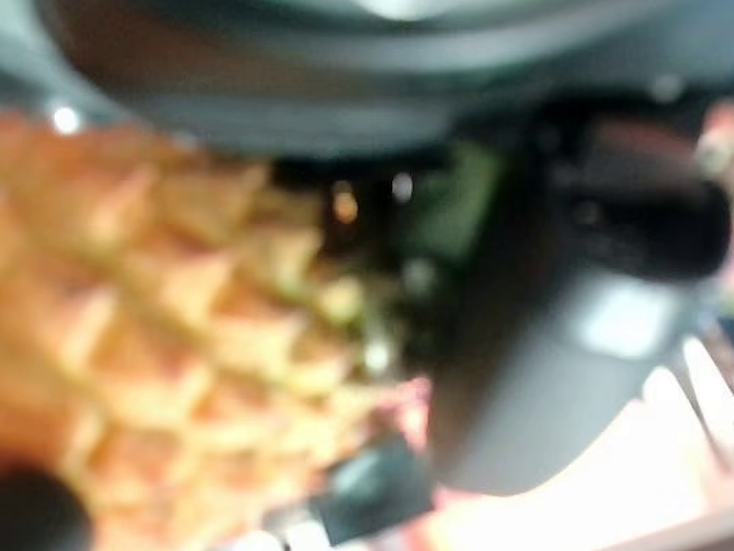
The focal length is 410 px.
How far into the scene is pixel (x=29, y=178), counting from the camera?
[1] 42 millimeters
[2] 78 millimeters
[2]
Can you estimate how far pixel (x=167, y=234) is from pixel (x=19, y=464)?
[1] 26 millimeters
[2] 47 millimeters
[2]
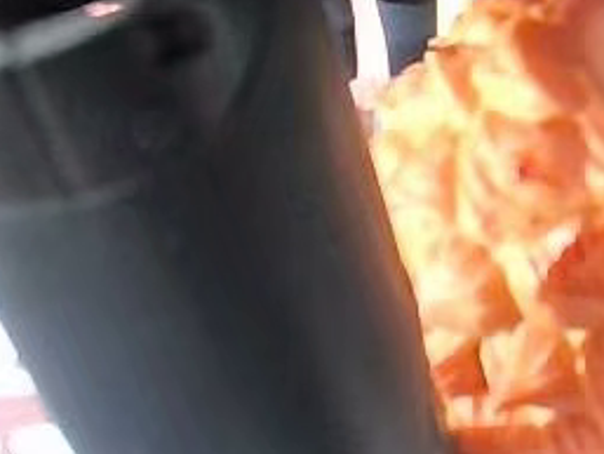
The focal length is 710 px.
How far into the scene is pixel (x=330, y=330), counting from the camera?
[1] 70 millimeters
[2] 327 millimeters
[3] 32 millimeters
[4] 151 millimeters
[1]
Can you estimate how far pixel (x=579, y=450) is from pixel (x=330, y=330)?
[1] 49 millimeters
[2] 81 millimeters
[1]
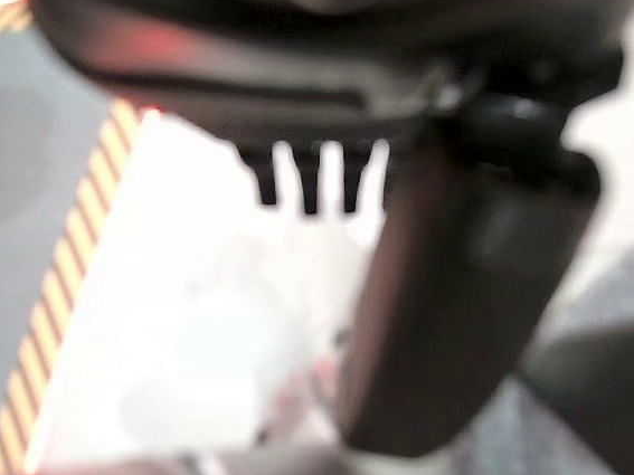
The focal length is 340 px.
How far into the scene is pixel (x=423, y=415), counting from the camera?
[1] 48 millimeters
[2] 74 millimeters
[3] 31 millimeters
[2]
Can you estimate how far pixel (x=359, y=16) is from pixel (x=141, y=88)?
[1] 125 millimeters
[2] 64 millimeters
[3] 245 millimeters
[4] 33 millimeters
[4]
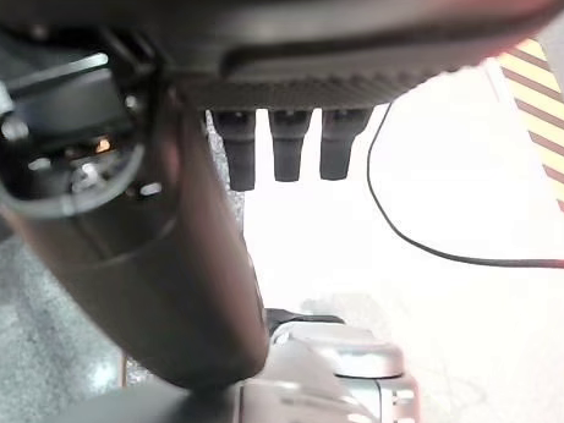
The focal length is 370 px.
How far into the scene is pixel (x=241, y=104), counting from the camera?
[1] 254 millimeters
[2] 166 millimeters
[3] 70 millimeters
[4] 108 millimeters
[3]
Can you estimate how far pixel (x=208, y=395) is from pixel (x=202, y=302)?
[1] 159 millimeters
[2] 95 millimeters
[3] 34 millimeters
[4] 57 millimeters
[3]
